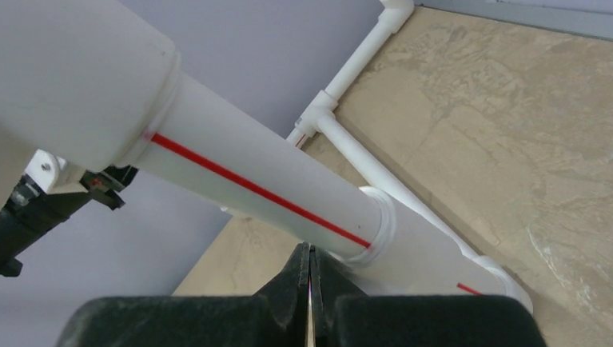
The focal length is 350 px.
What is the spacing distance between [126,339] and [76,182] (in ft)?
1.13

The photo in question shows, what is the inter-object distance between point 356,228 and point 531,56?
0.29 m

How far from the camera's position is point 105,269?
0.62 m

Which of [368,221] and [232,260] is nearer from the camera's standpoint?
[368,221]

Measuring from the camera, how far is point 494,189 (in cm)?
28.9

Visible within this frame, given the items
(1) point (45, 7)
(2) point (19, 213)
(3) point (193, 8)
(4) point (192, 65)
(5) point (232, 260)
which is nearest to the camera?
(1) point (45, 7)

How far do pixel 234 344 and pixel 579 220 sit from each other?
283 millimetres

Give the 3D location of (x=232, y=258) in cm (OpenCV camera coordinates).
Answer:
(-11.8, 13.5, 55.1)

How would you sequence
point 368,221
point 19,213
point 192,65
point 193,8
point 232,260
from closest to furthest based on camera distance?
point 368,221, point 19,213, point 193,8, point 192,65, point 232,260

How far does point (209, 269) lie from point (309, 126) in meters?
0.30

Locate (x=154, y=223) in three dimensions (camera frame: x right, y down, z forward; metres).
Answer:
(-0.264, 0.087, 0.607)

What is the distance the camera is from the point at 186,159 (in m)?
0.12

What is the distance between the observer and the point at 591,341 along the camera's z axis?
20.1cm

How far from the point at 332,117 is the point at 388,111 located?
0.08 metres

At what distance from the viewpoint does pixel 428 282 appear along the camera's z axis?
164 millimetres

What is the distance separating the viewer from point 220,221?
647 millimetres

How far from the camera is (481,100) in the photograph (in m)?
0.34

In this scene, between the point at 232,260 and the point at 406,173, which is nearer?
the point at 406,173

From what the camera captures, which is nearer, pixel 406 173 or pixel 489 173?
pixel 489 173

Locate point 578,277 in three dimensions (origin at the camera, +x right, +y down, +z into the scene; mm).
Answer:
(179, 68, 220)

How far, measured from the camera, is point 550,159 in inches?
10.50

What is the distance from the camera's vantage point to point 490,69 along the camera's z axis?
0.35 metres

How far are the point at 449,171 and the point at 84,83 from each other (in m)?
0.30
